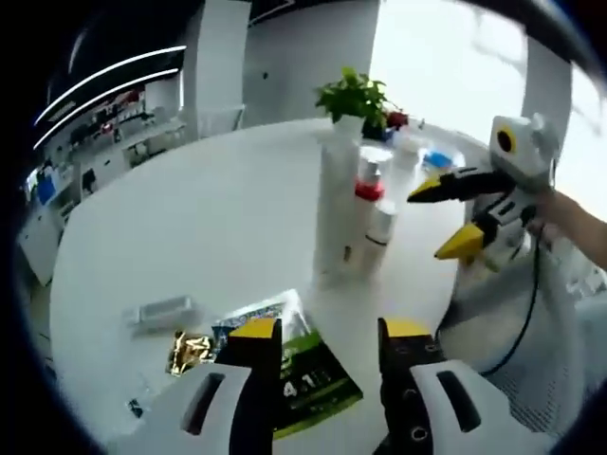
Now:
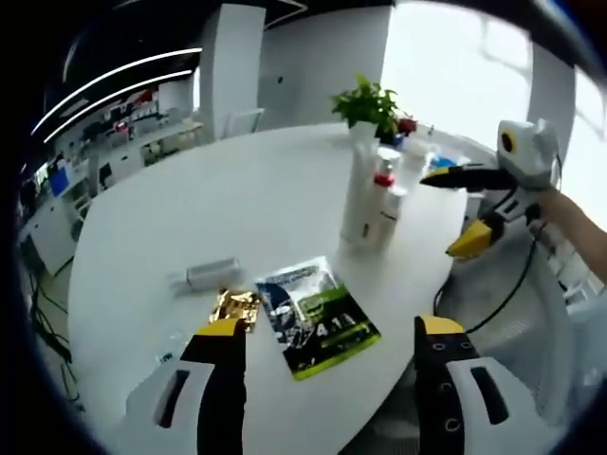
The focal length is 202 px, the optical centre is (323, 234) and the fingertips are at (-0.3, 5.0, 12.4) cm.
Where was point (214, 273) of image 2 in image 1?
[167, 314]
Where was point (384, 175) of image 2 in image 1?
[369, 185]
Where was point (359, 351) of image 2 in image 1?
[335, 413]
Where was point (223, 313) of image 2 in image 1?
[180, 360]
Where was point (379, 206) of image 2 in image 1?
[363, 225]
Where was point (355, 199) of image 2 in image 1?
[329, 213]
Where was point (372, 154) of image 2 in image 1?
[351, 155]
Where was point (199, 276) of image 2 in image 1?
[152, 317]
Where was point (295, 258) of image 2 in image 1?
[261, 293]
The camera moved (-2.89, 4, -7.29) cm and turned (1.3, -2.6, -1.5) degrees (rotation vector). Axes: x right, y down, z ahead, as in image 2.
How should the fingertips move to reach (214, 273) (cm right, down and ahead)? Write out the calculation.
Match in image 1: (167, 314)
Lens distortion: too large to triangulate
Depth: about 24.7 cm
Right of the camera: about -15.3 cm
Down from the camera: about 5.6 cm
From the fingertips = (right, down, depth) - fingertips = (-15.3, 5.6, 24.7) - (-0.3, 5.0, 12.4) = (-15.0, 0.6, 12.3) cm
If I closed now, would that point be between the fingertips? no
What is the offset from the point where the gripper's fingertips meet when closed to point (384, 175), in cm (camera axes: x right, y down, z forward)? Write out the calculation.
Match in image 1: (369, 185)
Lens distortion: too large to triangulate
Depth: about 28.2 cm
Right of the camera: about 9.1 cm
Down from the camera: about -8.7 cm
From the fingertips = (right, down, depth) - fingertips = (9.1, -8.7, 28.2) - (-0.3, 5.0, 12.4) = (9.4, -13.7, 15.8) cm
If I closed now, would that point be between the fingertips? no
